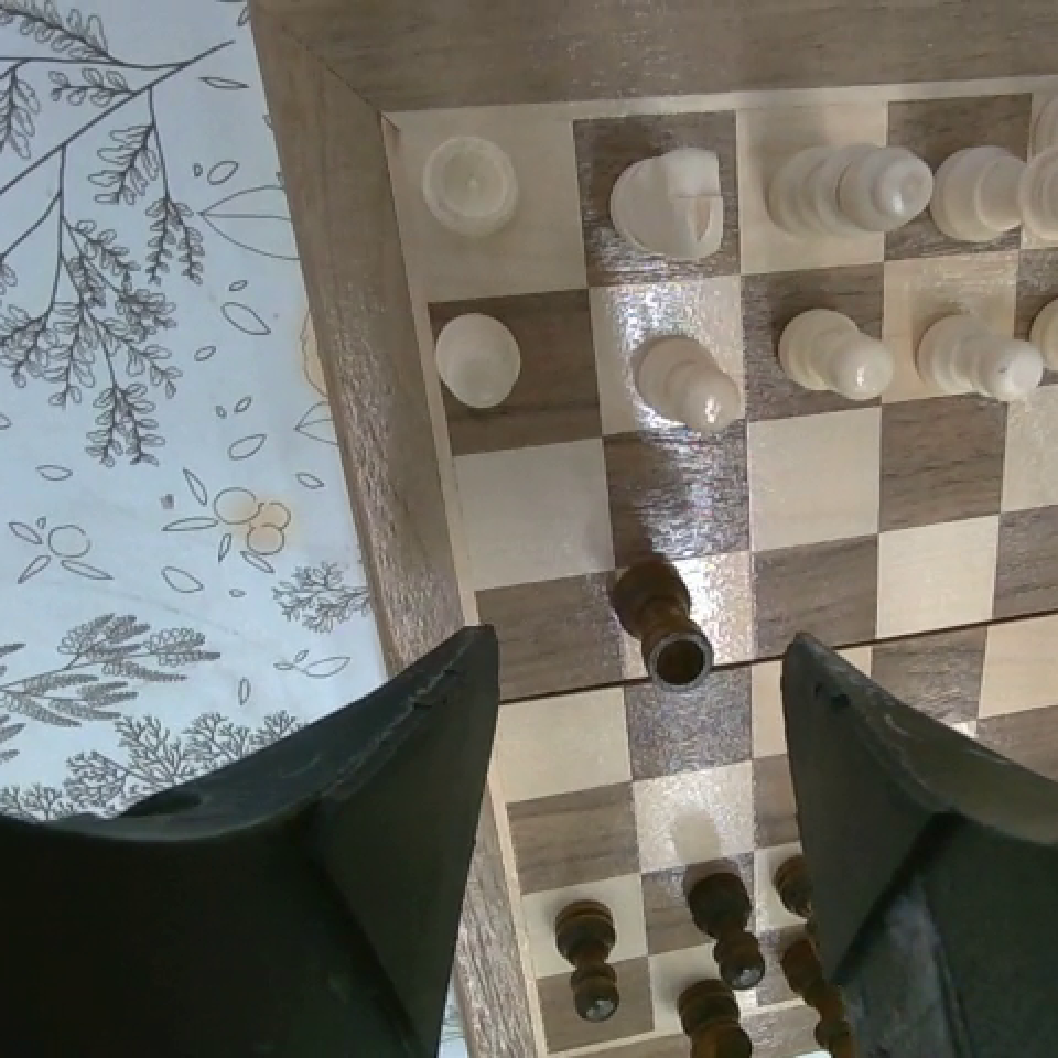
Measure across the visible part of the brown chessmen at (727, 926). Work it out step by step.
True size: about 2.9 cm
Edge pixels: (710, 875), (748, 988)
Size in the image = sqrt((748 - 710)^2 + (988 - 875)^2) = 119 px
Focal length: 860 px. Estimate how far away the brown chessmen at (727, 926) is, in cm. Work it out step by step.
Depth = focal length * true size / size in the image = 860 * 2.9 / 119 = 21.0 cm
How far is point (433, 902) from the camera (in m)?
0.107
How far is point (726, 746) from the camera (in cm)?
21.2
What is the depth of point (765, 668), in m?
0.205
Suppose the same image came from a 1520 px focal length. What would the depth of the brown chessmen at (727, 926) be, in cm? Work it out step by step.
Depth = focal length * true size / size in the image = 1520 * 2.9 / 119 = 37.0 cm
